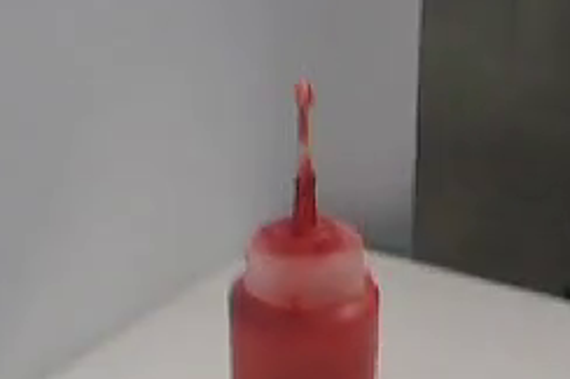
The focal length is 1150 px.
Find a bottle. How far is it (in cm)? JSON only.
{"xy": [307, 352], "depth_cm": 50.4}
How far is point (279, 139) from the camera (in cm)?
89.1
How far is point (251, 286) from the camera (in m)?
0.51
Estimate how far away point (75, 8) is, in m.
0.67
